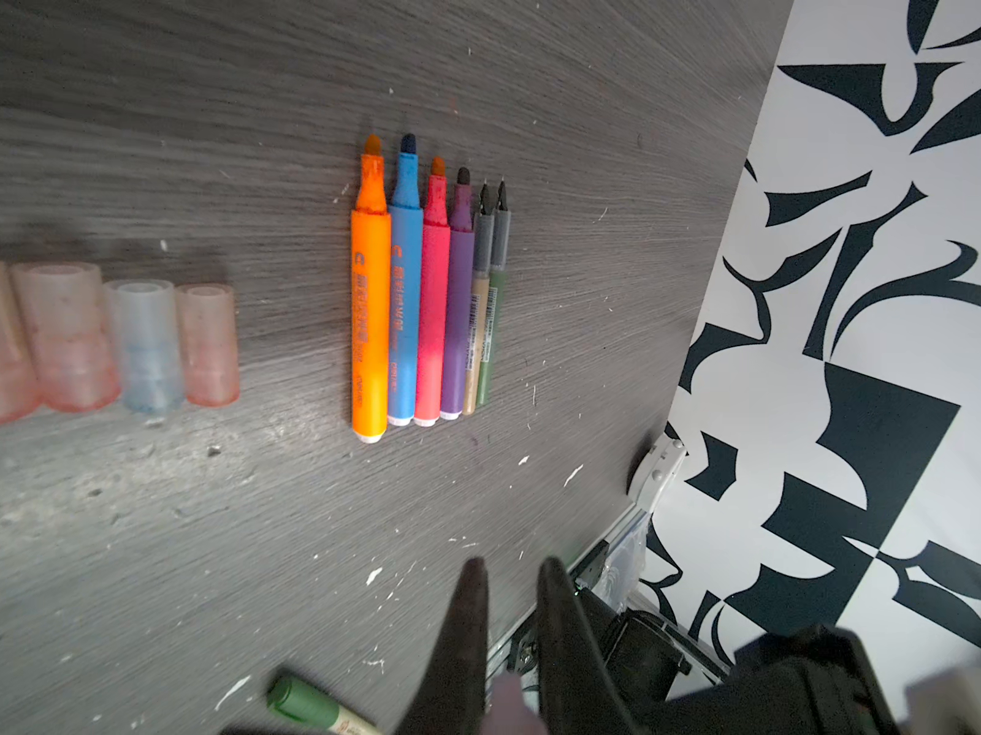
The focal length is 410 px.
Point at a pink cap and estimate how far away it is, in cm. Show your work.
Pixel: (59, 289)
Opposite edges: (54, 263), (79, 411)
Apparent span = √((79 − 54)² + (411 − 263)²) = 150 px
Physical span ≈ 3.7 cm
Distance from the camera = focal length × physical span / apparent span = 410 × 3.7 / 150 = 10.1 cm
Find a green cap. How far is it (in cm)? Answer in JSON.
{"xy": [295, 700], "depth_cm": 21.5}
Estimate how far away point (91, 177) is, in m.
0.110
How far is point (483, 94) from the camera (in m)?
0.194
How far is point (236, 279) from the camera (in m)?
0.142
